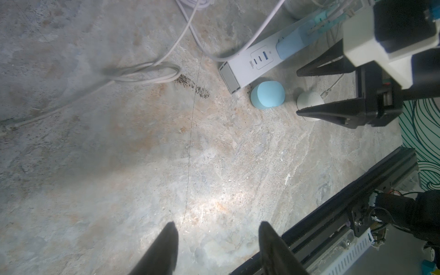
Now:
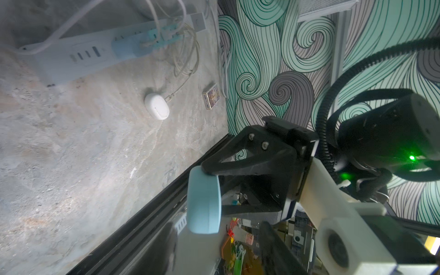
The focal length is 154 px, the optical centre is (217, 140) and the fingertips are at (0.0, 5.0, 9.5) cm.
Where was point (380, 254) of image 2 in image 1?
out of view
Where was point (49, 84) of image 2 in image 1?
[234, 89]
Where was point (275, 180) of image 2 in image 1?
out of view
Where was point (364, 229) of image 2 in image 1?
out of view
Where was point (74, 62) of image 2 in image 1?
[251, 67]
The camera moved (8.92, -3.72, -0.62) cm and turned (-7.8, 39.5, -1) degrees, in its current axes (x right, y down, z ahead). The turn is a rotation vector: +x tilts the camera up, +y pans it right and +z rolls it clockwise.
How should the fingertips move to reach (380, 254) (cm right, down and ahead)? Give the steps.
In image 1: out of view, so can't triangulate
Depth ≈ 8.6 cm
Right of the camera ≈ 9.1 cm
Down from the camera ≈ 5.9 cm
Offset = (right, down, depth) - fingertips = (9.1, 5.9, 8.6) - (0.0, 5.0, 9.5) = (9.1, 0.9, -0.9) cm
If I closed now, would that point be between the fingertips? no
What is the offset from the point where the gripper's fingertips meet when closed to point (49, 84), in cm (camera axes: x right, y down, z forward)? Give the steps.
In image 1: (234, 89)
Lens distortion: small
With the camera's turn undone = (234, 89) rotated by (7.8, -39.5, 1) degrees = (115, 50)
Disparity in x = 115 - 49 = 66 px
Pixels from centre = 115 - 217 = -102 px
Depth = (focal length · move right - pixels from centre · move ahead) / disparity = (154 · 8.92 - (-102) · (-0.62)) / 66 = (1373.68 - 63.24) / 66 = 1310.44 / 66 = 19.9 cm
Right of the camera ≈ -21.6 cm
Down from the camera ≈ -6.7 cm
Offset = (right, down, depth) - fingertips = (-21.6, -6.7, 19.9) - (0.0, 5.0, 9.5) = (-21.6, -11.7, 10.4) cm
If I closed now, would that point be between the fingertips? no
